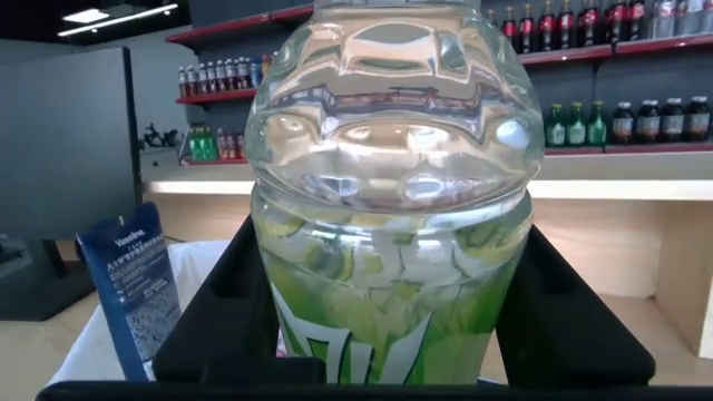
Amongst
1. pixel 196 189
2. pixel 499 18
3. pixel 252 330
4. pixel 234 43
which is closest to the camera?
pixel 252 330

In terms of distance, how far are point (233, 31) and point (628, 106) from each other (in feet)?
6.258

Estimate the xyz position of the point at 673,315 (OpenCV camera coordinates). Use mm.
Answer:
(341, 123, 383)

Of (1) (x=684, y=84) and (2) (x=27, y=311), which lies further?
(1) (x=684, y=84)

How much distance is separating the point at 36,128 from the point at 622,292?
851 mm

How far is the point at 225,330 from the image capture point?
2.86 inches

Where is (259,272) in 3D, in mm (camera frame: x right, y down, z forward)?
(-23, 18, 89)

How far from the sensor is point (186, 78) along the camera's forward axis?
7.189 ft

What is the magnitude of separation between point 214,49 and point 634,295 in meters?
2.361

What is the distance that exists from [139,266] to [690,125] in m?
1.864

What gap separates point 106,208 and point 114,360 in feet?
0.981

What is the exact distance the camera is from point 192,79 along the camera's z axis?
86.17 inches

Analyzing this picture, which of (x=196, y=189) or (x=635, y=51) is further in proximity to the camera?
(x=635, y=51)

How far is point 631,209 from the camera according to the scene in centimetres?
41.1

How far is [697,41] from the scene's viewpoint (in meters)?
1.388

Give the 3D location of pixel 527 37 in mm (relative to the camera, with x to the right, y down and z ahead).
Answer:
(800, -745, 1653)

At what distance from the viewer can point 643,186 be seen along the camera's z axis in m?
0.321

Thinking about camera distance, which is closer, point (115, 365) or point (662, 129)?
point (115, 365)

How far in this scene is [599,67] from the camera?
1606 mm

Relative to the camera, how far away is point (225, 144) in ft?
7.263

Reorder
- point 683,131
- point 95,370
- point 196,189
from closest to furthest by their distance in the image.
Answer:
point 95,370, point 196,189, point 683,131

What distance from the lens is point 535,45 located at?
1.662m

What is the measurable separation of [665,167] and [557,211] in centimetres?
12.1
